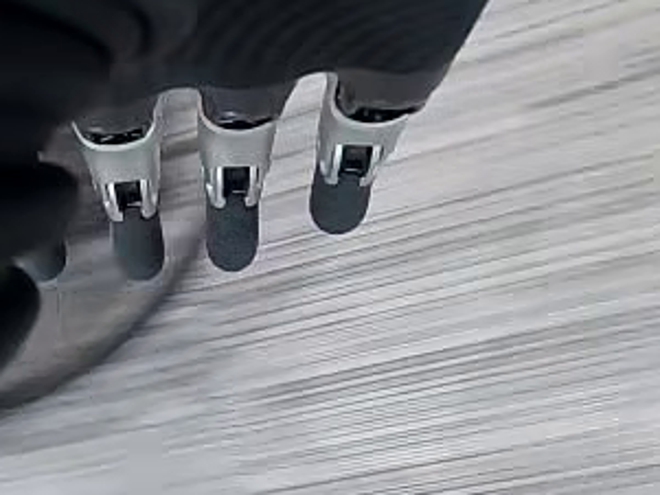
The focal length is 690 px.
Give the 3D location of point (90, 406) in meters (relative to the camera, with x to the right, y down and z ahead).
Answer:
(-0.210, 0.142, 0.584)

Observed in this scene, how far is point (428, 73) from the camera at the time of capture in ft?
0.411

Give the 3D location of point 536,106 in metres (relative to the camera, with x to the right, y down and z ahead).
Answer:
(0.155, -0.109, 0.607)

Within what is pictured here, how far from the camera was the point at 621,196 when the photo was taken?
0.624 m

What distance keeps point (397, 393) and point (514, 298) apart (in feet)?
0.402

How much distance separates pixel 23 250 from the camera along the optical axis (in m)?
0.061

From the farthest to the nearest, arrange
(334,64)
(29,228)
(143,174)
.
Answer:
(143,174) → (334,64) → (29,228)

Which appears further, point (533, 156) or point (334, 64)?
point (533, 156)

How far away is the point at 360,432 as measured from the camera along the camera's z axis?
0.615m

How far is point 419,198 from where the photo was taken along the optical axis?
0.607m

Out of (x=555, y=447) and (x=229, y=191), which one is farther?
(x=555, y=447)

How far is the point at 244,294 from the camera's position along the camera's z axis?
0.591m

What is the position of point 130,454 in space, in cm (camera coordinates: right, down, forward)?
(-17.5, 18.6, 59.0)

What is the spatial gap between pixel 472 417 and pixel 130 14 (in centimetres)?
60.0

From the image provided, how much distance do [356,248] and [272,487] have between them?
8.71 inches

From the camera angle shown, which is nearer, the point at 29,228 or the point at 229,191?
the point at 29,228

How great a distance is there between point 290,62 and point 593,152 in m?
0.554

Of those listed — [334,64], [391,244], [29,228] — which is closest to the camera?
[29,228]

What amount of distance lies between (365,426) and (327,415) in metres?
0.033

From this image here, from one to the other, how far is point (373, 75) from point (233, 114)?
0.038m

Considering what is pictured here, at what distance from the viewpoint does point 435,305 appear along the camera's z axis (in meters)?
0.620

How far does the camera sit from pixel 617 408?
0.638 metres

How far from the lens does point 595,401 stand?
0.636 meters
